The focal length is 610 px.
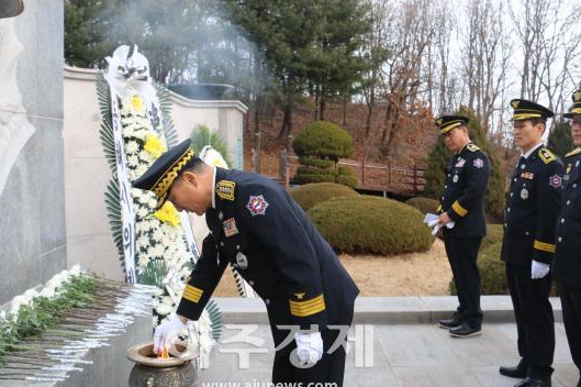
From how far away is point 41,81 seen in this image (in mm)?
3738

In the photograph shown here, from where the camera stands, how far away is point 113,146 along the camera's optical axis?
192 inches

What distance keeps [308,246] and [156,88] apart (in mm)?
4057

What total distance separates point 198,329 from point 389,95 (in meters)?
25.7

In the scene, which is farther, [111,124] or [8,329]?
[111,124]

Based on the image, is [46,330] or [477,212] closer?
[46,330]

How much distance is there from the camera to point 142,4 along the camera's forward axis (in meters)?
19.0

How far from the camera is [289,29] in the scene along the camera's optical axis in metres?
23.5

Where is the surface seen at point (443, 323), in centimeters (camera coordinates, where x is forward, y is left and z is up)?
(581, -145, -123)

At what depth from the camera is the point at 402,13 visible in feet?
100

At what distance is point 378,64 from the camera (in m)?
25.1

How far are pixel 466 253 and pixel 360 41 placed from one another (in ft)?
65.5

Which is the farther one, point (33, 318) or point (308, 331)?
point (33, 318)

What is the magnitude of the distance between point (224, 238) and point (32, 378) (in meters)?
1.08

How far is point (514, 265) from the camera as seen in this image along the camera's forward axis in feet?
14.9

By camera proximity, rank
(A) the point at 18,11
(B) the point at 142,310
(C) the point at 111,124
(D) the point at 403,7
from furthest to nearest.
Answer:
(D) the point at 403,7 > (C) the point at 111,124 > (B) the point at 142,310 > (A) the point at 18,11

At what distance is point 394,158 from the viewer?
28.5 meters

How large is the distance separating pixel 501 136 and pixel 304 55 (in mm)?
12143

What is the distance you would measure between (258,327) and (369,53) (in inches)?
836

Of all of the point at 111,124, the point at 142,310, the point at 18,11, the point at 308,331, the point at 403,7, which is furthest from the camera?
the point at 403,7

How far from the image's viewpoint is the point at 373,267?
8959mm

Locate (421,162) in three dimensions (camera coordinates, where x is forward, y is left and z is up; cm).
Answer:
(2703, -580, 139)

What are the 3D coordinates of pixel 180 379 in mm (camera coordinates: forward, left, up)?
(3198, 578, -979)
